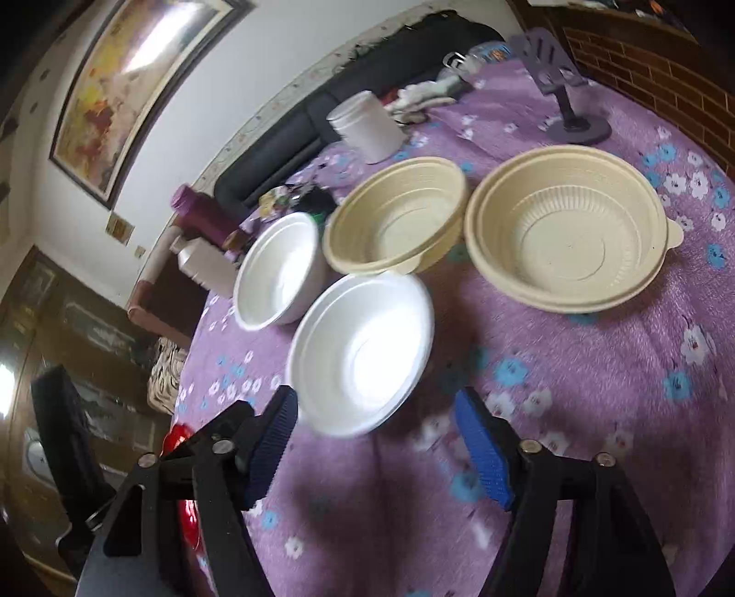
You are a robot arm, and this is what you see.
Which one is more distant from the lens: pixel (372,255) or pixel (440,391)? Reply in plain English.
Of pixel (372,255) and pixel (440,391), the one farther from the camera is pixel (372,255).

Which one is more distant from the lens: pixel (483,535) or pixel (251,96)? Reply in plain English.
Of pixel (483,535) and pixel (251,96), the one farther from the camera is pixel (251,96).

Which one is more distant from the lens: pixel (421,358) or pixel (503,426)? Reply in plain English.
Of pixel (421,358) and pixel (503,426), the one farther from the camera is pixel (421,358).

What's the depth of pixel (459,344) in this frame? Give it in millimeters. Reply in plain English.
From where the picture was taken, pixel (459,344) is about 199 mm away.

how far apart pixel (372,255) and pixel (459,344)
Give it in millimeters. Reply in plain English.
From pixel (372,255) to pixel (459,344) it is 144 mm.

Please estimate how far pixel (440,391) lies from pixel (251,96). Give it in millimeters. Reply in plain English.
As the crow flies, pixel (440,391) to pixel (251,96) is 1810 mm.

